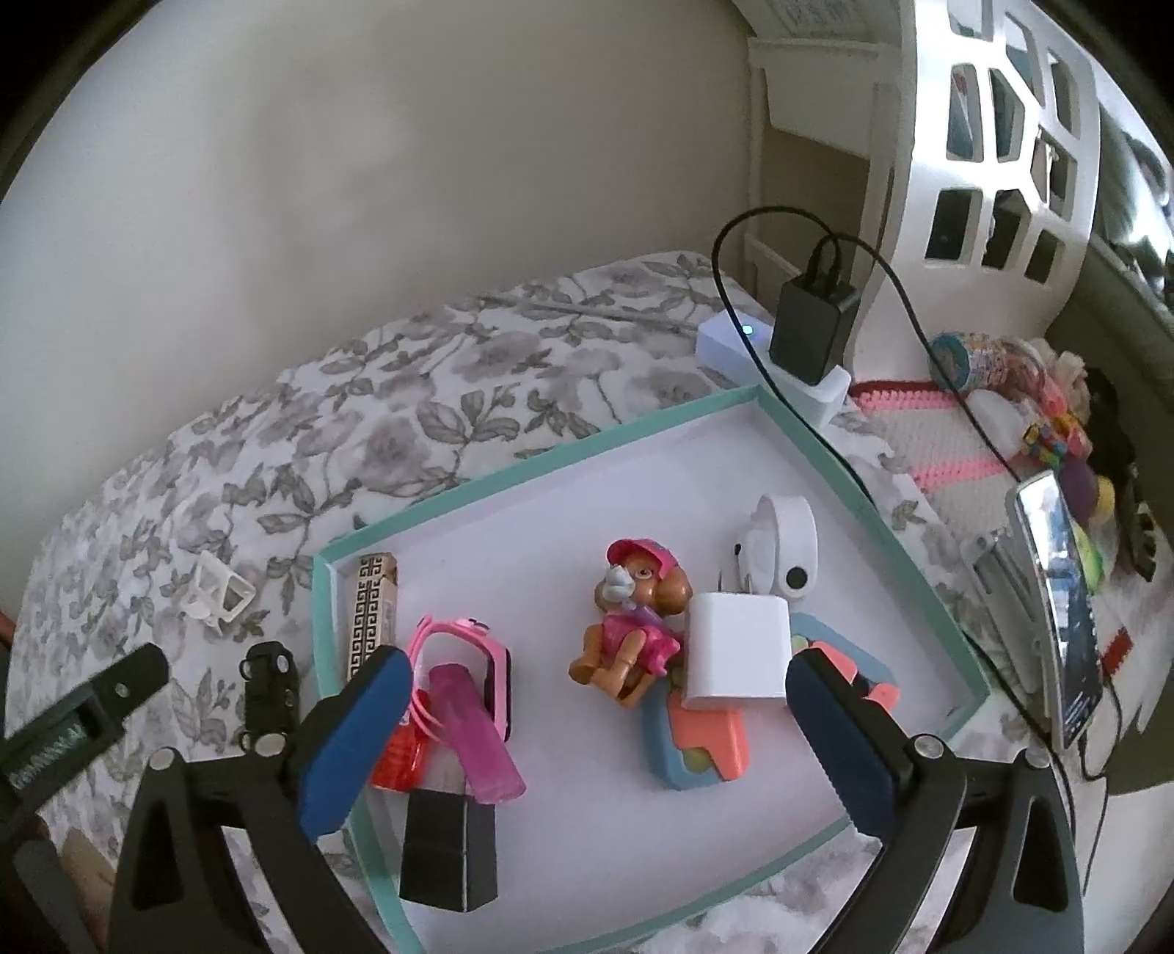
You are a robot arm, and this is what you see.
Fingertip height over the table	83 millimeters
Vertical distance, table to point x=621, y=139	135 millimeters
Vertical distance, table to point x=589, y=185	83 millimeters
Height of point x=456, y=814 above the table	40 millimeters
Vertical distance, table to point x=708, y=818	0 millimeters
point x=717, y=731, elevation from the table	24 millimeters
